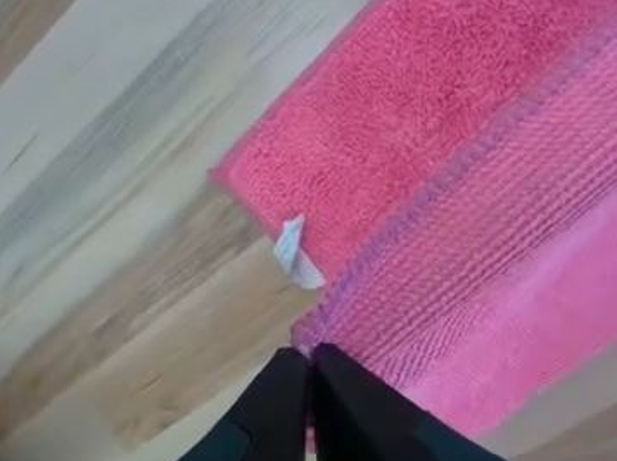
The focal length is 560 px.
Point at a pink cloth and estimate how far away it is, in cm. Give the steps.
Position in the image: (472, 23)
Endpoints: (375, 0), (487, 117)
Size in pixels = √((487 - 375)² + (117 - 0)²) = 162 px
Actual size ≈ 6.0 cm
Depth = focal length · actual size / size in pixels = 560 · 6.0 / 162 = 20.7 cm
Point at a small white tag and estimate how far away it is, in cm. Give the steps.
Position in the image: (294, 261)
Endpoints: (285, 223), (306, 288)
Size in pixels = √((306 - 285)² + (288 - 223)²) = 68 px
Actual size ≈ 2.9 cm
Depth = focal length · actual size / size in pixels = 560 · 2.9 / 68 = 23.9 cm
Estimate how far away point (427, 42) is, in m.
0.203
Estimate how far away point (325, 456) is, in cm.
9.1
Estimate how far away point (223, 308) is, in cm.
24.7
